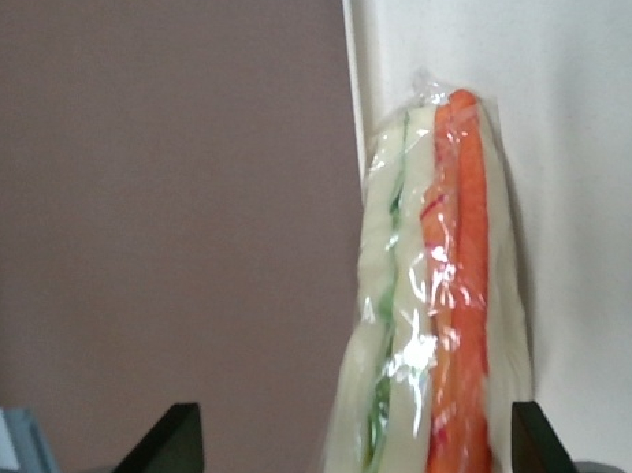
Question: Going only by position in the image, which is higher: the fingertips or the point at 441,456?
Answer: the fingertips

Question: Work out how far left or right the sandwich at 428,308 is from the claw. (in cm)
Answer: 2.1 centimetres right

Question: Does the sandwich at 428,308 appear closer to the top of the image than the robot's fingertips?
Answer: yes

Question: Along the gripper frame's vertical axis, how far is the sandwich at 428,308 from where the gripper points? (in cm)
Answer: 2.3 centimetres up

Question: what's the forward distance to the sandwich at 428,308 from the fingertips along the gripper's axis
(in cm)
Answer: 2.6 centimetres

